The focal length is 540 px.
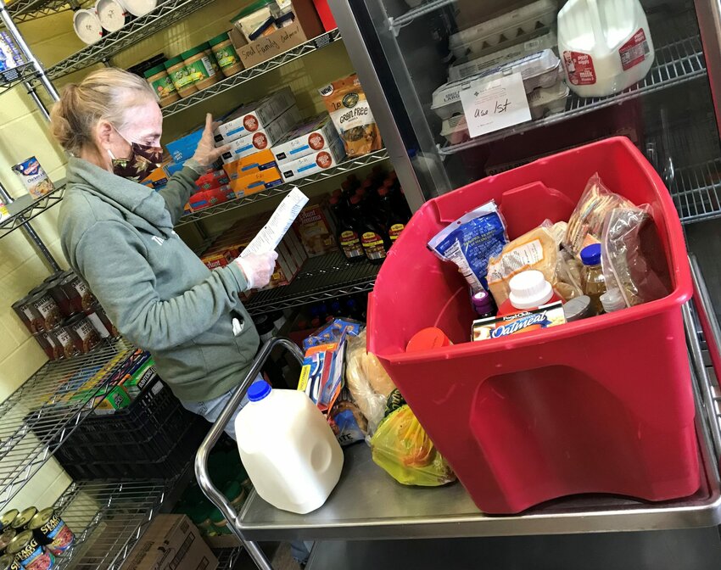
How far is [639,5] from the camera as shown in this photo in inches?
52.7

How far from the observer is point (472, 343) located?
75 cm

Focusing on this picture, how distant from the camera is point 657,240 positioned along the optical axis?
90 centimetres

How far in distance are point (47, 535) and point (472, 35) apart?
7.12ft

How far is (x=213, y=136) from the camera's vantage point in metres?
2.05

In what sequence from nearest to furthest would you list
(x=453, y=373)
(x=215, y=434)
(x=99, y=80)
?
(x=453, y=373)
(x=215, y=434)
(x=99, y=80)

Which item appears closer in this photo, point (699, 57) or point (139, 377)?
point (699, 57)

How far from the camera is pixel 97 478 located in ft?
7.61

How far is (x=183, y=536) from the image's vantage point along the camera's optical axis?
210 centimetres

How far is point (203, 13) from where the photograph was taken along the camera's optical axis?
2.32 meters

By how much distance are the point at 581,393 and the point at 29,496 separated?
2.28 m

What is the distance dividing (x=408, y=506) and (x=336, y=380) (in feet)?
1.09

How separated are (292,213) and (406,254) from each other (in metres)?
0.57

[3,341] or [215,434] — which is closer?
[215,434]

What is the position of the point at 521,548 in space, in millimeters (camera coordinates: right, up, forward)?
(396, -649, 1337)

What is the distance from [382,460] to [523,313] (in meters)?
0.49

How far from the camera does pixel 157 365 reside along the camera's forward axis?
1.74 metres

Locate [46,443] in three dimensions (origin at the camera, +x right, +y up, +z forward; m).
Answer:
(-1.01, -0.51, 1.75)

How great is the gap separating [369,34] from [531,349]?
3.60ft

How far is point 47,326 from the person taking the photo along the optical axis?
2.24 meters

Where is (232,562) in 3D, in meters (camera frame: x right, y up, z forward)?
(-0.52, -1.14, 2.22)

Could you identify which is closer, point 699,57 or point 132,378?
point 699,57

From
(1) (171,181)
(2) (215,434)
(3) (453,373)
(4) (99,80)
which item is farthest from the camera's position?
(1) (171,181)
